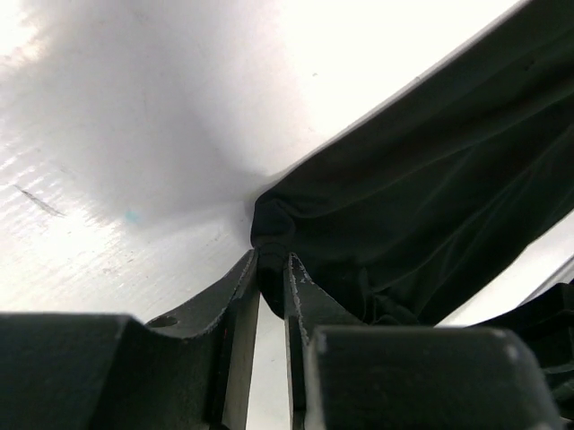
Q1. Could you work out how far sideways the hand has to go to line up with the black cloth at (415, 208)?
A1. 89 millimeters to the right

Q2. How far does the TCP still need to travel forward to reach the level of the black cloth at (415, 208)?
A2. Approximately 68 millimeters

